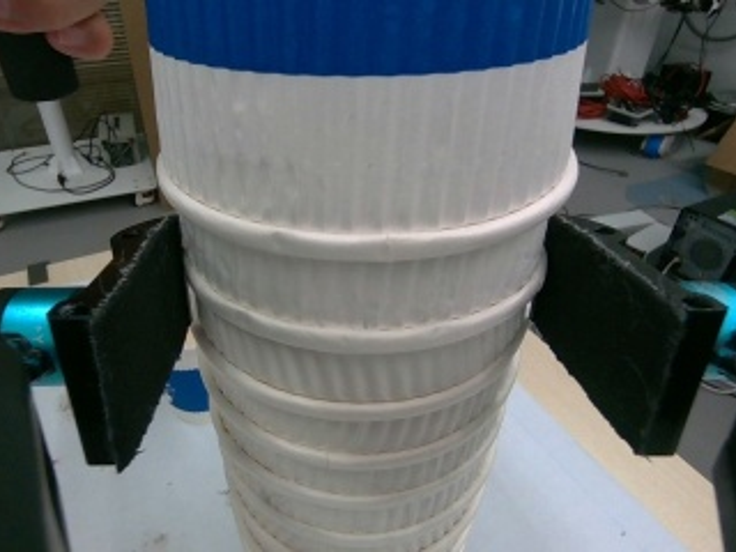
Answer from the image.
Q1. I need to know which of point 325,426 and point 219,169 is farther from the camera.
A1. point 325,426

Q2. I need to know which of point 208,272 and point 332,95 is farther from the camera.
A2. point 208,272

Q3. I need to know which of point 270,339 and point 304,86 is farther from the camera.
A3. point 270,339

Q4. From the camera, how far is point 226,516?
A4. 320 mm

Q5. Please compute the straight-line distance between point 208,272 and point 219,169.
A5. 22 mm

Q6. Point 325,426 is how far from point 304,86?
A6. 63 mm

